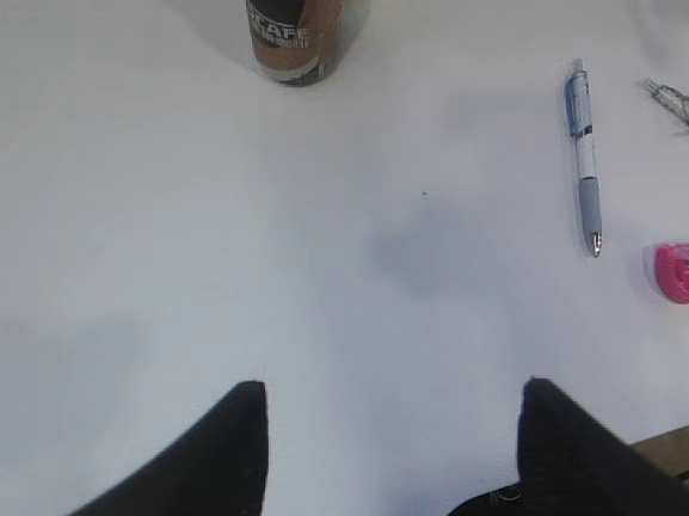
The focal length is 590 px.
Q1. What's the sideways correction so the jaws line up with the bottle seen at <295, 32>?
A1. Left 5.5 centimeters

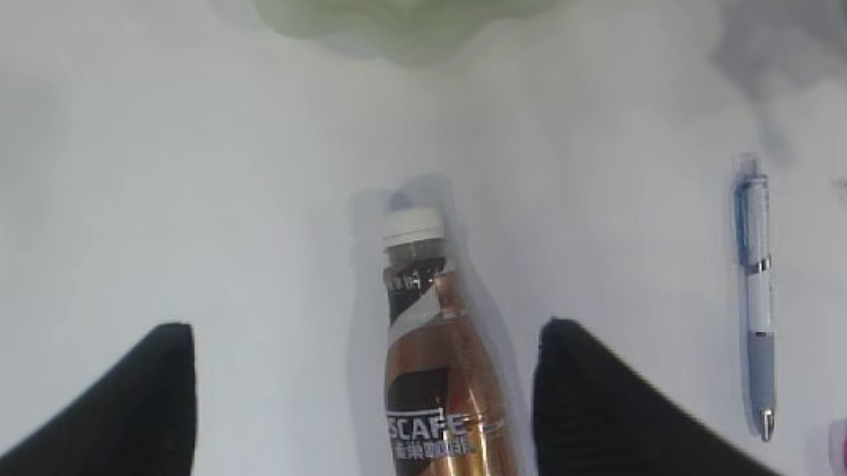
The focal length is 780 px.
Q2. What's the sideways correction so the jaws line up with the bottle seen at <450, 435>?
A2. Right 4.2 centimeters

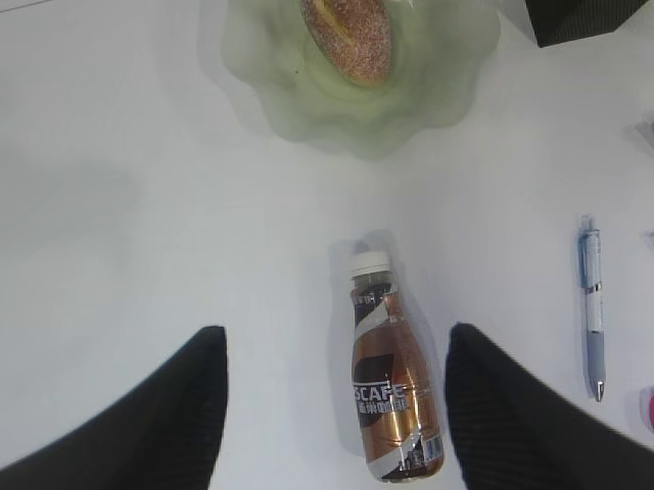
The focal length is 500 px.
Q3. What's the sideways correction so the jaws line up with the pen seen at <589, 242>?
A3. Right 21.3 centimeters

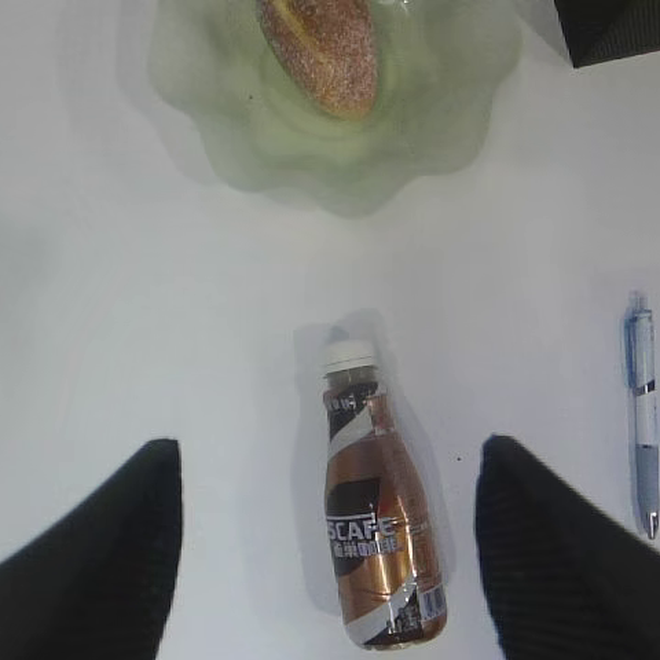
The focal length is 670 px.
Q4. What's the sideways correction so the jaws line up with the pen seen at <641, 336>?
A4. Right 19.8 centimeters

